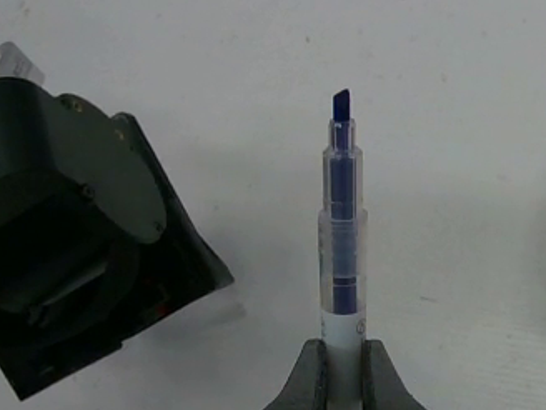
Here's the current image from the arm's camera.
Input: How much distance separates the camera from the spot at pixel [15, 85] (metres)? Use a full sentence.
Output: The estimated depth of the spot at pixel [15, 85] from the camera is 0.195 metres.
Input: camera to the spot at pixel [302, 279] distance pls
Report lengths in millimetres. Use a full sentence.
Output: Measured from the camera, the spot at pixel [302, 279] is 414 millimetres away.
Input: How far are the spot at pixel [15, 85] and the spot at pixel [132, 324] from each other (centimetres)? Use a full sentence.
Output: Measured in 3D, the distance from the spot at pixel [15, 85] to the spot at pixel [132, 324] is 15.4 centimetres.
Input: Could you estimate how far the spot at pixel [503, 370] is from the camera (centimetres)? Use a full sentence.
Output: The spot at pixel [503, 370] appears at a camera distance of 34.7 centimetres.
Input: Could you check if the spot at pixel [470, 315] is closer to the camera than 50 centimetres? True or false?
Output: True.
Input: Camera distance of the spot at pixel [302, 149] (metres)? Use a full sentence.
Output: Seen from the camera, the spot at pixel [302, 149] lies at a depth of 0.448 metres.
